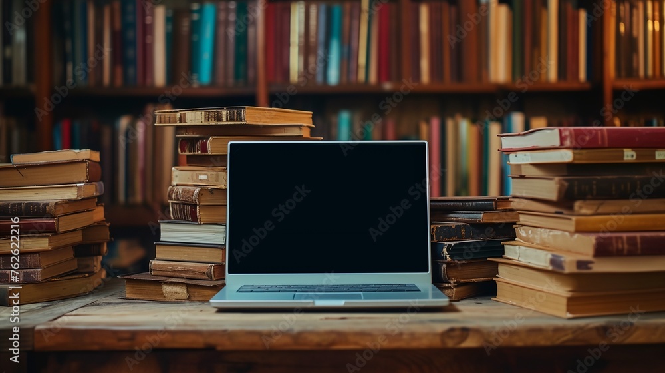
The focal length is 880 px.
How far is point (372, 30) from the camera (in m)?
2.219
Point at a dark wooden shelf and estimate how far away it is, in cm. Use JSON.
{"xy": [426, 86], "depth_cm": 221.7}
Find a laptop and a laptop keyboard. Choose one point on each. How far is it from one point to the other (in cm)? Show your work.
Laptop: at (328, 226), depth ≈ 145.9 cm
Laptop keyboard: at (328, 288), depth ≈ 142.7 cm
Offset across the image ≈ 9.8 cm
Depth offset = 145.9 − 142.7 = 3.2 cm
Straight-line distance = √(offset across the image² + depth offset²) = √(9.8² + 3.2²) = 10.3 cm
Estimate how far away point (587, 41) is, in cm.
223.6
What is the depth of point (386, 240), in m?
1.453
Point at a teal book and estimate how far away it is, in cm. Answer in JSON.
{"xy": [334, 46], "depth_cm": 221.9}
